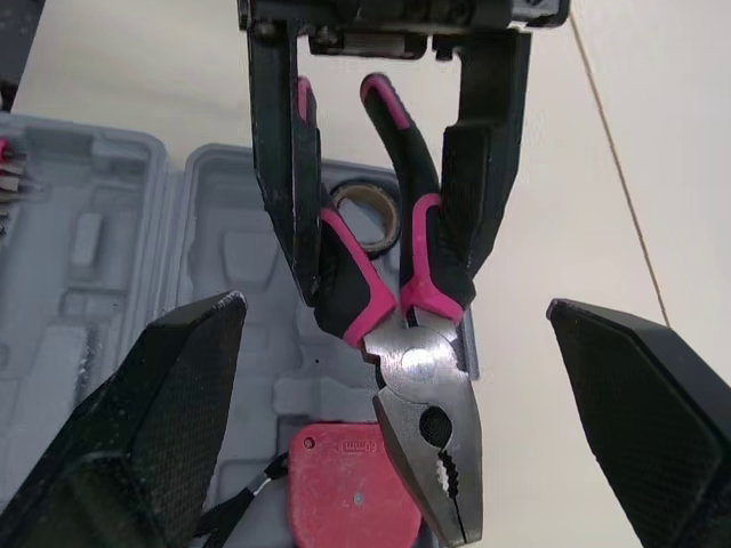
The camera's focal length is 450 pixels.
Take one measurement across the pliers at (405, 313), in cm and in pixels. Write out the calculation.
Actual size ≈ 4.0 cm
Opposite edges: (337, 336), (474, 291)
Size in pixels = √((474 − 337)² + (336 − 291)²) = 144 px
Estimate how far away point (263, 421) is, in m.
0.19
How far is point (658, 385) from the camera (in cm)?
6.5
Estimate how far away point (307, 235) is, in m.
0.11
